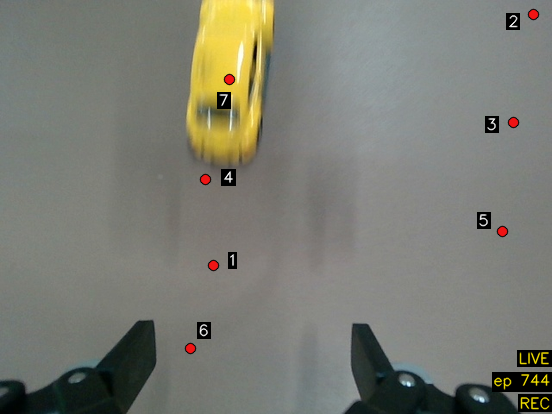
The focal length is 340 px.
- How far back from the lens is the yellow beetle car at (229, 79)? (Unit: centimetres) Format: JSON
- {"answer_cm": 18.3}
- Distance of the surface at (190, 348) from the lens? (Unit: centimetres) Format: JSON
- {"answer_cm": 21.9}
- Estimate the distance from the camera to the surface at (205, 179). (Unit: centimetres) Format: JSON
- {"answer_cm": 22.4}
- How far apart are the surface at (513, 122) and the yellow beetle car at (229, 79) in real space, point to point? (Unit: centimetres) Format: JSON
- {"answer_cm": 18.4}
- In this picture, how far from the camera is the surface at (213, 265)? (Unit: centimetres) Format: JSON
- {"answer_cm": 22.1}
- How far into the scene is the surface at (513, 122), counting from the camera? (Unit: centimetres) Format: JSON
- {"answer_cm": 21.6}
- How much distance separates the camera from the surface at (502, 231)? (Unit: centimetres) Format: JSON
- {"answer_cm": 21.3}
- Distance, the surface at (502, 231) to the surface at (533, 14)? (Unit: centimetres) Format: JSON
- {"answer_cm": 14.5}
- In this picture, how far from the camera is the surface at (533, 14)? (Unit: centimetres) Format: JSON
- {"answer_cm": 21.9}
